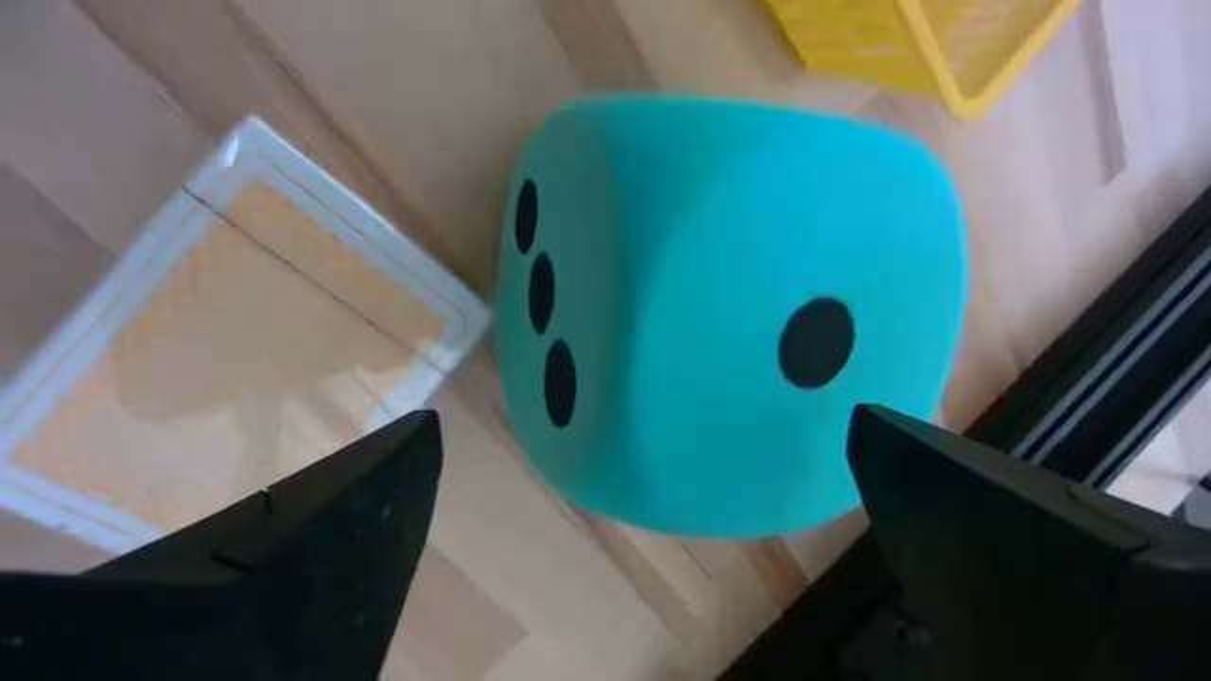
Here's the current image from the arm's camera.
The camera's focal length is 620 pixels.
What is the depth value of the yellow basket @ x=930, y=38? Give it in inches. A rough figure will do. 5
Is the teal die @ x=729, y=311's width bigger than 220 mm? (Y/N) N.
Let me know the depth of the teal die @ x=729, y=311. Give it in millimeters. 103
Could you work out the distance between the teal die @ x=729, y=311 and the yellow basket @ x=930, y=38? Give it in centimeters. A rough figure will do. 8
